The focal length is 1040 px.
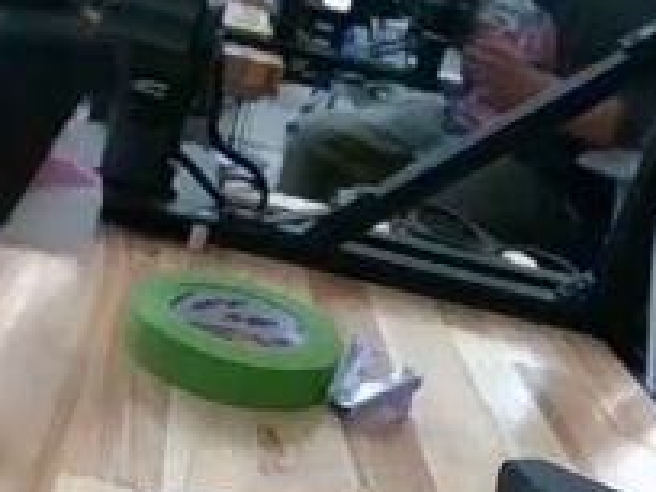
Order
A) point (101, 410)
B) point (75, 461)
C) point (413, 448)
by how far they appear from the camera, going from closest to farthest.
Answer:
point (75, 461) → point (101, 410) → point (413, 448)

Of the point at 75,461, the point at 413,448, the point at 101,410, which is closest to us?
the point at 75,461

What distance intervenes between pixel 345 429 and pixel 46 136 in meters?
0.229

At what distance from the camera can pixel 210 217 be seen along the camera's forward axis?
75.7cm

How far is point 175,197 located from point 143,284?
0.175 meters

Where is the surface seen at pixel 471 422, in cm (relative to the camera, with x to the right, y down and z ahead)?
(7.8, 10.0, 60.3)

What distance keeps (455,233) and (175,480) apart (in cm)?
46.1

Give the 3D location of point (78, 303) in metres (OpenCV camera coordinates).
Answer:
(-0.145, 0.033, 0.591)

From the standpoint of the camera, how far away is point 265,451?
49.6cm

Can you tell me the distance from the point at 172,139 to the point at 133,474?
0.351m

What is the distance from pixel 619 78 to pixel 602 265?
13.6 centimetres

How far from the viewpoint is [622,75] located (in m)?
0.770

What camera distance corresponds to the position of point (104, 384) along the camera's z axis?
509 mm

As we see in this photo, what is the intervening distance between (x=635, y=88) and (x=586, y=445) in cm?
28.3

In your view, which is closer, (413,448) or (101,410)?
(101,410)

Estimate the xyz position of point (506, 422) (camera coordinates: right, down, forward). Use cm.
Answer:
(9.9, 10.3, 61.9)

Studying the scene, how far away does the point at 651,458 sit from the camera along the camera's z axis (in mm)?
639

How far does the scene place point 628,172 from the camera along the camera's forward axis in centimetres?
81.9

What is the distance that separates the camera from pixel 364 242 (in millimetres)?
813

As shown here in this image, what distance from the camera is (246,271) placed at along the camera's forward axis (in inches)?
28.96

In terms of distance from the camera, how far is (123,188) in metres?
0.742
